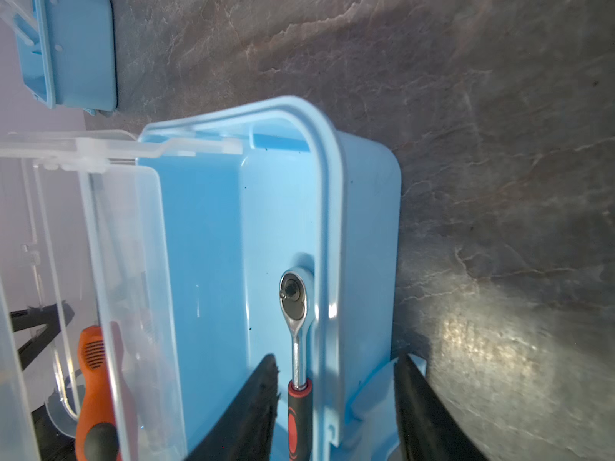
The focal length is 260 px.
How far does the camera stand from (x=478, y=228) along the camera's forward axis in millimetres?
110

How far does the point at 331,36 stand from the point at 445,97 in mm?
76

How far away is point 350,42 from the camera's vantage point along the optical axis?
138mm

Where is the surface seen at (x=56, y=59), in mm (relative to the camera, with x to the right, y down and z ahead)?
(-297, -190, 336)

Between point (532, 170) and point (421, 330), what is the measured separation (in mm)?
88

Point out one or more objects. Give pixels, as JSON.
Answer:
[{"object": "ratchet wrench", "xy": [296, 303]}]

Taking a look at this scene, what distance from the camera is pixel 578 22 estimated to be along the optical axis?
0.08 metres

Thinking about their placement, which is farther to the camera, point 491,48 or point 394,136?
point 394,136

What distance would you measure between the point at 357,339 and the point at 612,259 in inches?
3.93

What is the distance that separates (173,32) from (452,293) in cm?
32.1

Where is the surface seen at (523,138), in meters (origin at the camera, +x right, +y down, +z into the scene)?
(0.086, -0.034, 0.094)

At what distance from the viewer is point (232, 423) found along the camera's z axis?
72mm

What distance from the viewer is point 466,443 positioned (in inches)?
2.31

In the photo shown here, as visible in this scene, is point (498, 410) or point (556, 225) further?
point (498, 410)

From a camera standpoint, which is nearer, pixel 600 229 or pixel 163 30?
pixel 600 229

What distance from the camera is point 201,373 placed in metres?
0.20

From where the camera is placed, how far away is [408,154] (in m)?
0.13

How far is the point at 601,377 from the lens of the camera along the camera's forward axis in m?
0.09
